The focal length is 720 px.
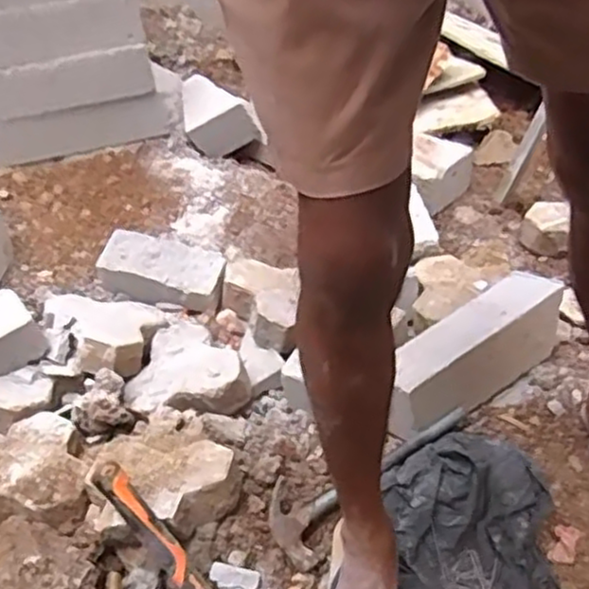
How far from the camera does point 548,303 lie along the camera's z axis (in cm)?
110.6

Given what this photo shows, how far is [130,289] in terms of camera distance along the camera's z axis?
125.9cm

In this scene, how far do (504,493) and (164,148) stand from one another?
41.89 inches

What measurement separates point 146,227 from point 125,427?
0.471 m

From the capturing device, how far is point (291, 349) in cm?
119.1

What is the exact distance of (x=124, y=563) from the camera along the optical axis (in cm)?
87.1

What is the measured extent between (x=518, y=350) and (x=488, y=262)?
0.315m

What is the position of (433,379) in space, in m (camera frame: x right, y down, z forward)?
(0.197, 0.123, 1.006)

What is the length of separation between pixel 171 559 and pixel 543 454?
530 millimetres

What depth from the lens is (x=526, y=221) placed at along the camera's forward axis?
1.410m

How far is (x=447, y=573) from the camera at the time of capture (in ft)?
2.807

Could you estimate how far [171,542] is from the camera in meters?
0.809

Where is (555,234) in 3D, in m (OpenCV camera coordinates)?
(0.481, -0.105, 1.338)

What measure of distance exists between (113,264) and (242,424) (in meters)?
0.402

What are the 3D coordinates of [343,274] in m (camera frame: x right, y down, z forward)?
(0.038, -0.013, 0.557)

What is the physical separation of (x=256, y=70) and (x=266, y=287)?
749 mm

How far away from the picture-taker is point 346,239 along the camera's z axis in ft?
1.827

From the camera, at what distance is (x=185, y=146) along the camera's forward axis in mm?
1659
